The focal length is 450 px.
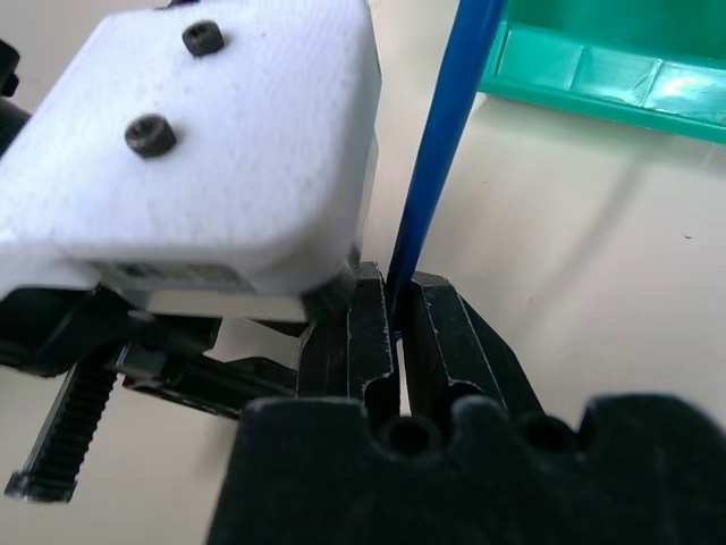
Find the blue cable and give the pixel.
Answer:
(437, 148)

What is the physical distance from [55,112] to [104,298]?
36 mm

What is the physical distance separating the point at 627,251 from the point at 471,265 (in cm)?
6.6

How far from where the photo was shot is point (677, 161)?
200 millimetres

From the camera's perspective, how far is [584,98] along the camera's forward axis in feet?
0.60

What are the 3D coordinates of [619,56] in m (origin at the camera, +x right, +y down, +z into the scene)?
(0.109, -0.088, 0.184)

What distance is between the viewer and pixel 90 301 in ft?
0.29

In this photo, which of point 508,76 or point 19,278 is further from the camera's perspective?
point 508,76

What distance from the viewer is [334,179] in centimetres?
5.3

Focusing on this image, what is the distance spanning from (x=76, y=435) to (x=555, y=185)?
0.20 m

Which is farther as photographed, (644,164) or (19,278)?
(644,164)

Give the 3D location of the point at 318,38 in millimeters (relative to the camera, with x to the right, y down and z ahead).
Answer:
(-5, -32, 62)

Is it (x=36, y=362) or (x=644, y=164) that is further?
(x=644, y=164)

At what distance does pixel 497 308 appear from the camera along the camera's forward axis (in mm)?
182

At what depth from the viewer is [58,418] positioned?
0.313 feet

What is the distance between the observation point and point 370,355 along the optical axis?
0.231ft

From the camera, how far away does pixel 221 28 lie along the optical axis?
0.07 meters
